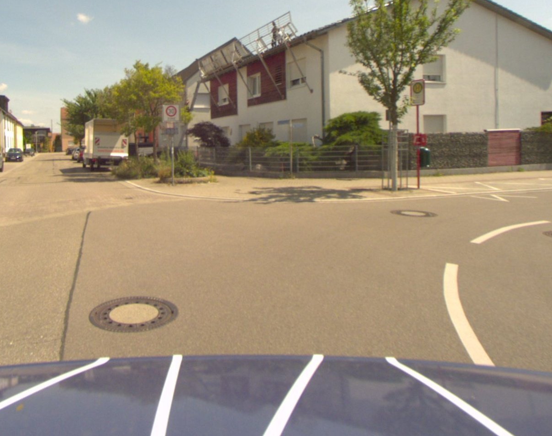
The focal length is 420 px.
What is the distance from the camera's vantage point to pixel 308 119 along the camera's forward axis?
20.0 metres

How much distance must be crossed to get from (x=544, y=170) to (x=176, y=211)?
17571 mm

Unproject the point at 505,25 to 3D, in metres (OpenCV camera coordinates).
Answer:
(11.05, -9.76, 22.74)

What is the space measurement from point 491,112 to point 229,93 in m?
14.6

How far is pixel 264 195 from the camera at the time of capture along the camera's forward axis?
12.9 meters

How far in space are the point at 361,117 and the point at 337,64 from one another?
2624 millimetres

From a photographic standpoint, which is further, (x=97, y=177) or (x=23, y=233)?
(x=97, y=177)

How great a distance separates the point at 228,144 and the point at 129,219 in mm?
17078

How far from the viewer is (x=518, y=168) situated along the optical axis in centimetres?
2014

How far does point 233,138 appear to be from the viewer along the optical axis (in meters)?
27.6

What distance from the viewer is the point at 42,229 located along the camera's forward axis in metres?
7.31

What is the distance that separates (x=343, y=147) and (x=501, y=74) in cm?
1117

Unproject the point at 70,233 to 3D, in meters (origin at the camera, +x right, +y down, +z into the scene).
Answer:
(-3.73, 0.34, 7.01)

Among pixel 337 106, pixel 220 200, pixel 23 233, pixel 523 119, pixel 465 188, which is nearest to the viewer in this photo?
pixel 23 233

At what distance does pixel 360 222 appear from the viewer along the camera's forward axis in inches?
363

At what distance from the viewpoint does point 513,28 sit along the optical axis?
23033mm

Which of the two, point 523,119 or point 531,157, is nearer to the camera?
point 531,157

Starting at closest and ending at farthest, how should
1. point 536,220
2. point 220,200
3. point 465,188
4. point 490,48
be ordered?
1. point 536,220
2. point 220,200
3. point 465,188
4. point 490,48

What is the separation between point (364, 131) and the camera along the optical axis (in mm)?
17574

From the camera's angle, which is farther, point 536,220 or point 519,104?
point 519,104

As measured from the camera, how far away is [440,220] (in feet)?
31.8

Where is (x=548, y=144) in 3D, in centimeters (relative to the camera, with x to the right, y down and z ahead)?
(1121, -342, 2085)

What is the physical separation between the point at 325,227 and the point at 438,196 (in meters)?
6.17
